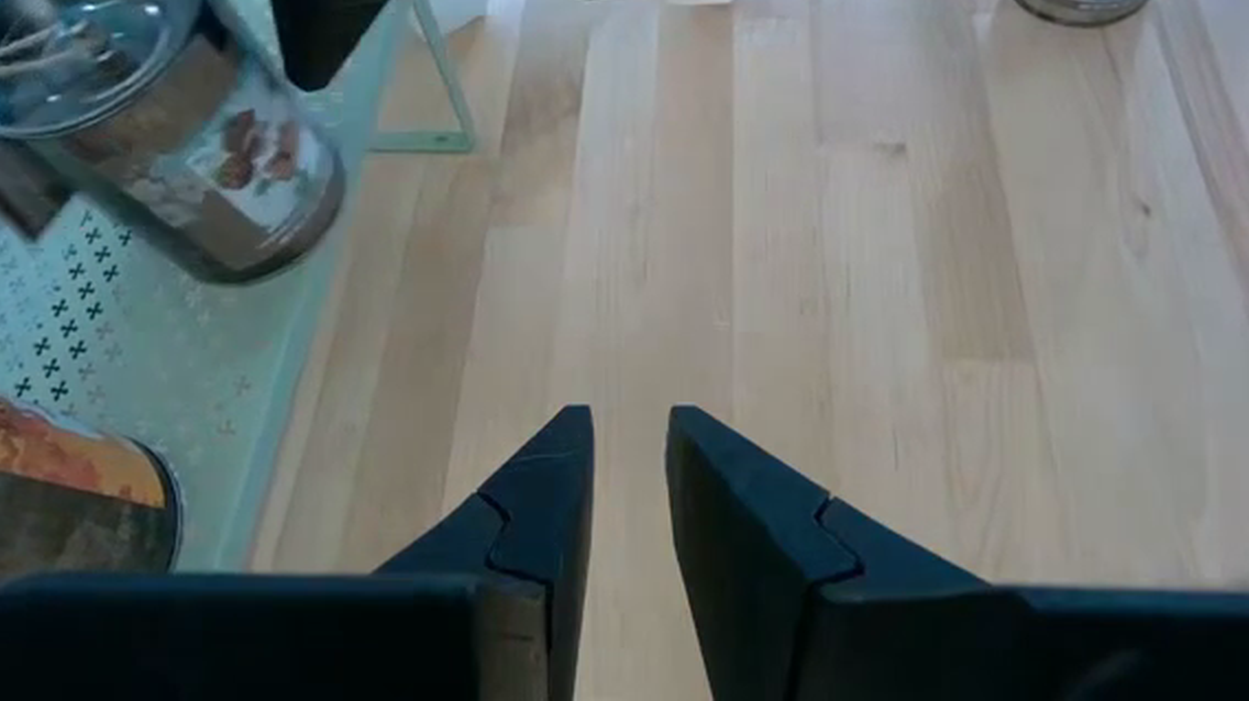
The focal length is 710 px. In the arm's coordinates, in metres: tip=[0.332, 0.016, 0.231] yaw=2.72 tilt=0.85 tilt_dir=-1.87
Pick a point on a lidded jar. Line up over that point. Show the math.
Lidded jar: pixel (161, 108)
Spot straight below the gripper: (663, 605)
Error right in the picture ~ -0.127 m
Error up in the picture ~ 0.111 m
Picture right, in the arm's axes = (cos(yaw), sin(yaw)) = (cos(2.72), sin(2.72)) = (-0.912, 0.409)
Picture up, in the arm's axes = (-sin(yaw), cos(yaw)) = (-0.409, -0.912)
Move = error right * picture right + error up * picture up = -0.127 * (-0.912, 0.409) + 0.111 * (-0.409, -0.912) = (0.070, -0.153) m
Goal = tip + move = (0.332, 0.016) + (0.070, -0.153) = (0.402, -0.137) m
Distance to move = sqrt(0.070**2 + (-0.153)**2) = 0.168 m
Lined up before moving (within 0.02 m)? 0.168 >= 0.02, so no
